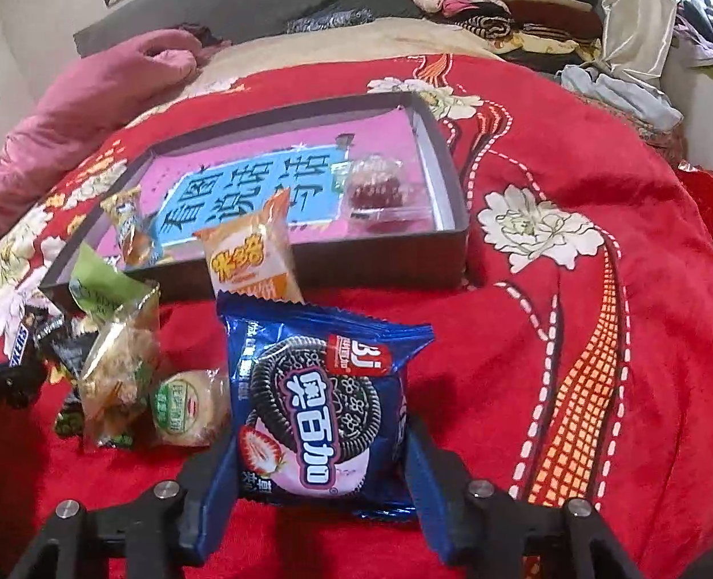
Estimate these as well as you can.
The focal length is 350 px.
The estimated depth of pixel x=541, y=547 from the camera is 2.3 inches.
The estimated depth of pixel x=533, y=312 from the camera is 5.9 inches.
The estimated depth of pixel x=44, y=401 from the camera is 6.2 inches.
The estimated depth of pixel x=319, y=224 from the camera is 8.7 inches.
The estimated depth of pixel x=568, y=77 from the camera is 41.4 inches.
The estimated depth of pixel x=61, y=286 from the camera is 7.3 inches.
